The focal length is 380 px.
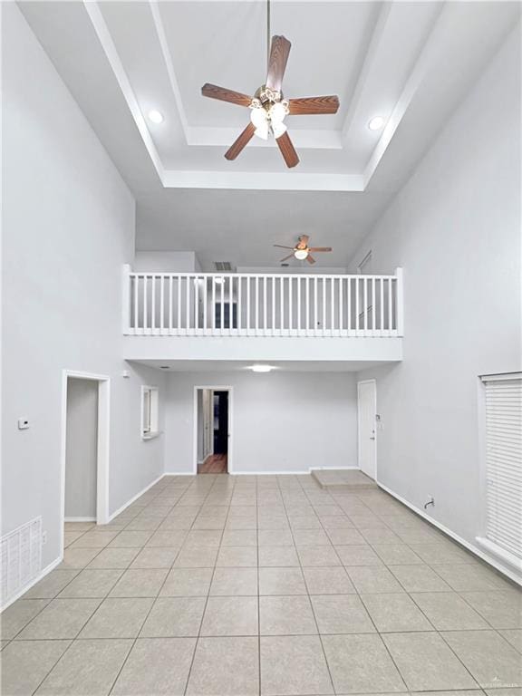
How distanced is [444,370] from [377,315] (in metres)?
2.90

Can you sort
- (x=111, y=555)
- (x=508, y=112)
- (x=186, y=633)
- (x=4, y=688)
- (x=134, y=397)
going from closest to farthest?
(x=4, y=688) < (x=186, y=633) < (x=508, y=112) < (x=111, y=555) < (x=134, y=397)

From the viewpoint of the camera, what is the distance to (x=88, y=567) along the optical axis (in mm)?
3508

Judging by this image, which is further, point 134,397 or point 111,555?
point 134,397

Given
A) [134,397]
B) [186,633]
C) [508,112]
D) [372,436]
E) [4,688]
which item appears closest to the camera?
[4,688]

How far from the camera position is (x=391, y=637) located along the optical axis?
249 cm

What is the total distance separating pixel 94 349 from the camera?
4.42 meters

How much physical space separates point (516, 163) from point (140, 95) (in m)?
3.84

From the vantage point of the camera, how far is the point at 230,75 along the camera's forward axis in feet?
13.9

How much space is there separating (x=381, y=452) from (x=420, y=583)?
3278mm

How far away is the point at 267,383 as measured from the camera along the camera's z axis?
7922 millimetres

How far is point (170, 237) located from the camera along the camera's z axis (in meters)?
7.59

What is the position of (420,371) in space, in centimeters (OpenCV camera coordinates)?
(207, 30, 488)

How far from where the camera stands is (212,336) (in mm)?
5465

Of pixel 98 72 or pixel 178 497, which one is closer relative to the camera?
pixel 98 72

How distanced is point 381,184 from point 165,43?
3.34 metres

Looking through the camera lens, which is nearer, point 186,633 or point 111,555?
point 186,633

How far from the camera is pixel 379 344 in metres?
5.59

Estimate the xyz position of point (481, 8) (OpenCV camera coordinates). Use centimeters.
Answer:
(178, -274, 304)

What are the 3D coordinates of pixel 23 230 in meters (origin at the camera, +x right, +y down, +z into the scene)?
(-1.92, -0.95, 3.04)

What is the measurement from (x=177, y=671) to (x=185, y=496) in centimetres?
389

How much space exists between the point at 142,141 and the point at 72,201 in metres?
1.32

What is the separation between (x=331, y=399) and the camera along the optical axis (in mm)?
7965
